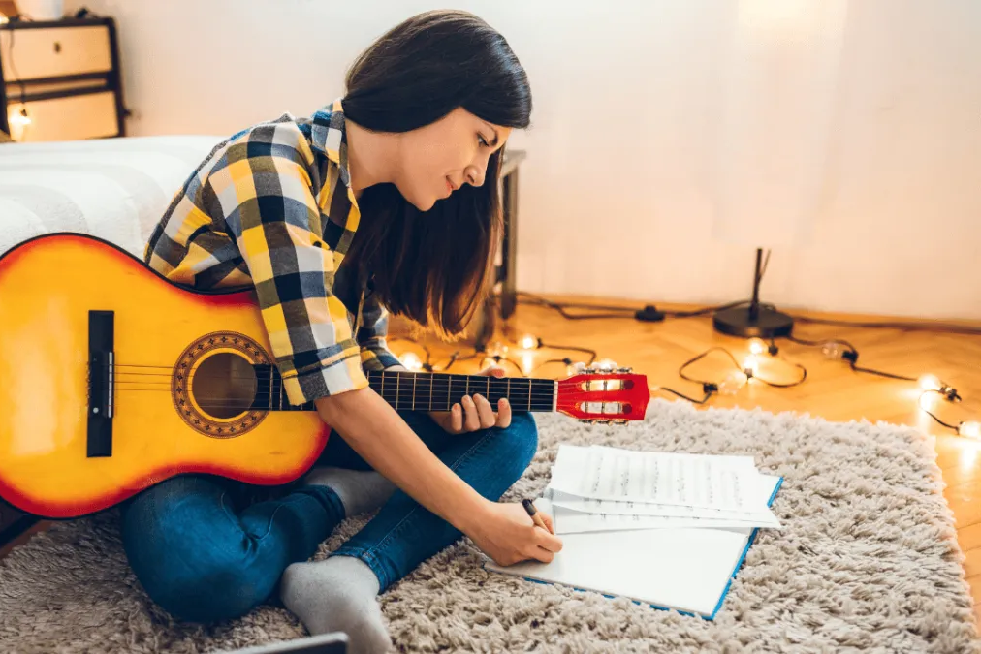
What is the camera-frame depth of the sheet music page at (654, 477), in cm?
129.1
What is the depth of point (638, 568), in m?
1.080
